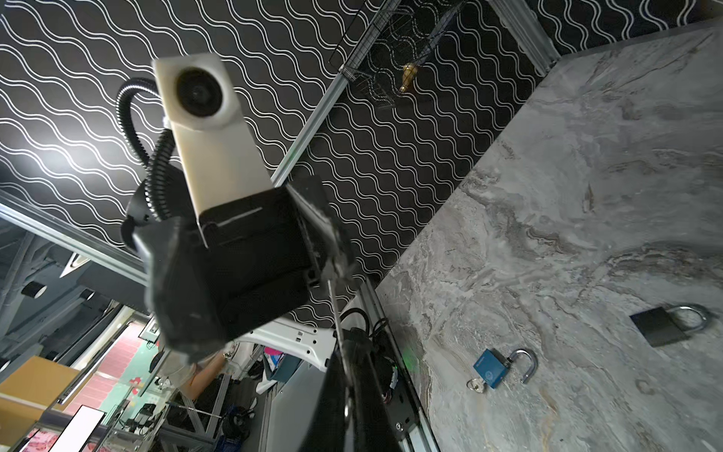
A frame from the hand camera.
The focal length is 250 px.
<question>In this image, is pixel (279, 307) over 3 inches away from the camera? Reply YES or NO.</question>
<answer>YES</answer>
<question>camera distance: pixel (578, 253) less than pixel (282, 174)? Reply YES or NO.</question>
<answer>YES</answer>
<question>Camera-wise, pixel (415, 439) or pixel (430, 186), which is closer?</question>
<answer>pixel (415, 439)</answer>
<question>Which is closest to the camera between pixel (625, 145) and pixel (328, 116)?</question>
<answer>pixel (625, 145)</answer>
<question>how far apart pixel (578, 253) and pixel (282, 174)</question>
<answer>22.7 inches</answer>
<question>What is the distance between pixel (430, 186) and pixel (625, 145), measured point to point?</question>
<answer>15.4 inches</answer>
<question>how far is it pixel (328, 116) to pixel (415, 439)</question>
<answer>24.8 inches</answer>
